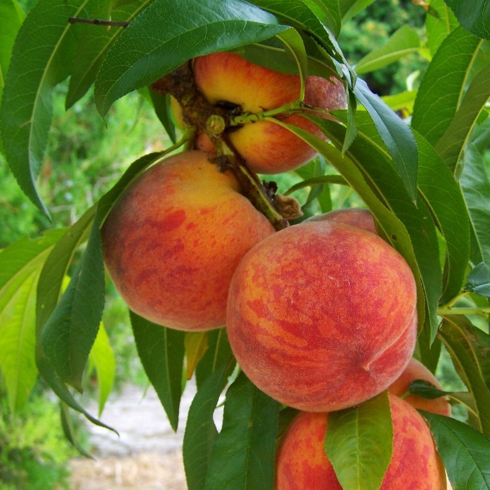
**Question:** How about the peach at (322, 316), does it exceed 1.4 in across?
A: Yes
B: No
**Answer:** A

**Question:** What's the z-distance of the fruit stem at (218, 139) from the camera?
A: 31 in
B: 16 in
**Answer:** B

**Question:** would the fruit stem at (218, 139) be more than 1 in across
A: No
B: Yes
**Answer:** A

